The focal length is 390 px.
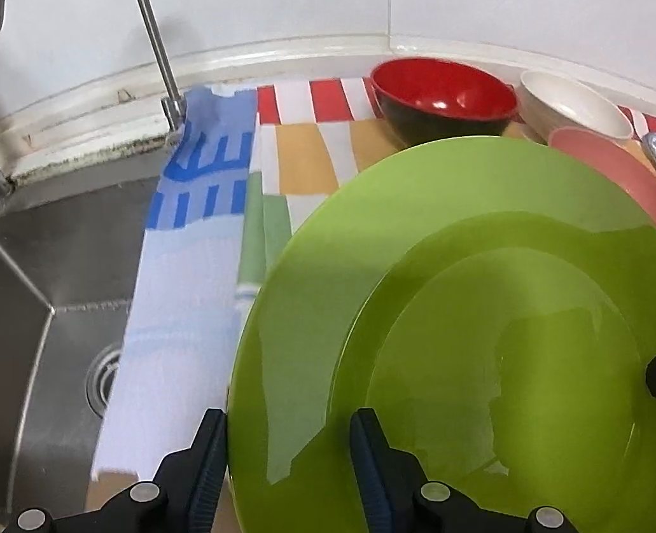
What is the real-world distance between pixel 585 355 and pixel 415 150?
0.108 meters

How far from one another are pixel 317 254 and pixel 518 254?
83mm

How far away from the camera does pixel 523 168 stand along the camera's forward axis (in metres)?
0.144

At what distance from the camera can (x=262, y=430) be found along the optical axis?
0.106 meters

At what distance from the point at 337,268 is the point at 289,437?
5.6 cm

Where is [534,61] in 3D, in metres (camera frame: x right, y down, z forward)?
(0.259, -0.262, 0.389)

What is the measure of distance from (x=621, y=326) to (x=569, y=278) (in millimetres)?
36

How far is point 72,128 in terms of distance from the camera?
1.281 ft

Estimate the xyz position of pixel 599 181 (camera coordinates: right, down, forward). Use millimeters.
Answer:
(123, -42, 143)

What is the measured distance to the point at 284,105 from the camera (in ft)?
1.206

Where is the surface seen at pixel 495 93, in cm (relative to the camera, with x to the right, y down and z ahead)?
(14.7, -15.3, 29.5)

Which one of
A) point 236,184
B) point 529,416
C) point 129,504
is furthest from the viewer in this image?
point 236,184

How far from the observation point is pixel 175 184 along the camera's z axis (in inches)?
12.26

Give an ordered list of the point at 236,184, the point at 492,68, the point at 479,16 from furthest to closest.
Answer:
the point at 492,68 > the point at 479,16 > the point at 236,184

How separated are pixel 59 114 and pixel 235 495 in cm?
49.1

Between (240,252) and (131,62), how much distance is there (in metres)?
0.306

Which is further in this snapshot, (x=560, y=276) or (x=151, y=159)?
(x=151, y=159)

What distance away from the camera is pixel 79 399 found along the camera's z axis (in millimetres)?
394

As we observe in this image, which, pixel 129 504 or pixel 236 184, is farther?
pixel 236 184

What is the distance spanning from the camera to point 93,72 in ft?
1.179

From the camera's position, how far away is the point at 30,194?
0.358 meters

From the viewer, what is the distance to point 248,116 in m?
0.365

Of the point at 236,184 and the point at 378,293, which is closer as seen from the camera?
the point at 378,293
